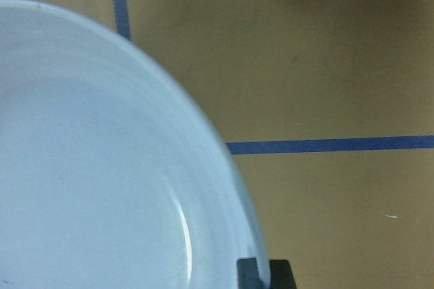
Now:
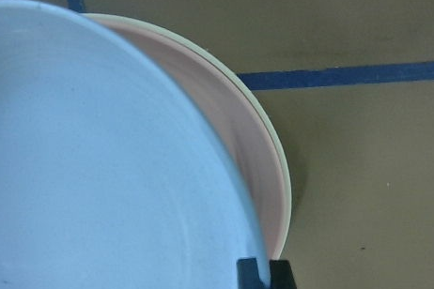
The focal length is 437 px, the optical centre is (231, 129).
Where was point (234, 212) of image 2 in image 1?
moved
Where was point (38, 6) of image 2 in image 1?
moved
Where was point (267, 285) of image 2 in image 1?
on the gripper
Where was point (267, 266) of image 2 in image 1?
on the gripper
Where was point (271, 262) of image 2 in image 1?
on the gripper
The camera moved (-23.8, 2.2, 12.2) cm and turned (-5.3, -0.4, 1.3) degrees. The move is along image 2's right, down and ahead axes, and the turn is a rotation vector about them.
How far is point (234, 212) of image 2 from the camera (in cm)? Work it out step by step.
Match in image 1: it moved, so can't triangulate
Depth by eye ≈ 17.1 cm
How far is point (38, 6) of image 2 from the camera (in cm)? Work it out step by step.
Match in image 1: it moved, so can't triangulate
Depth by eye ≈ 17.9 cm
